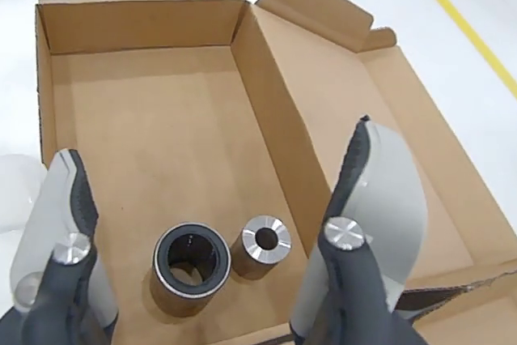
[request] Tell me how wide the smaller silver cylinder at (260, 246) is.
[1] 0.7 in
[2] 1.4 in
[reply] 2
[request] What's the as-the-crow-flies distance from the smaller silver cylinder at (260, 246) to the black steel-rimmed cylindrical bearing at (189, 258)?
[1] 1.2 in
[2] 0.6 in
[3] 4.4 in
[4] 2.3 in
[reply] 4
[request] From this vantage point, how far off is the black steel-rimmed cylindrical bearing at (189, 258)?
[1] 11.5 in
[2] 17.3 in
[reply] 1
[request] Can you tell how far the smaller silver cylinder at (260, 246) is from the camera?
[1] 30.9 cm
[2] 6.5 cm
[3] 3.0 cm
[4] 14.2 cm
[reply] 1
